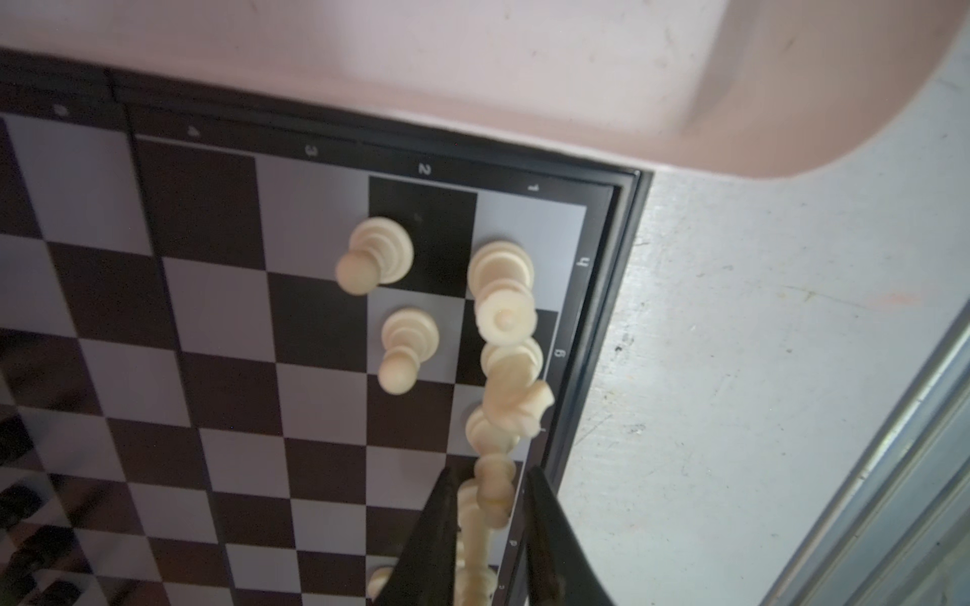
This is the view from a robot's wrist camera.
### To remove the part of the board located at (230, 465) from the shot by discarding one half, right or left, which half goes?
Left.

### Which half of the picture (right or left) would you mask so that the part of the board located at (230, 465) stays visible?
Right.

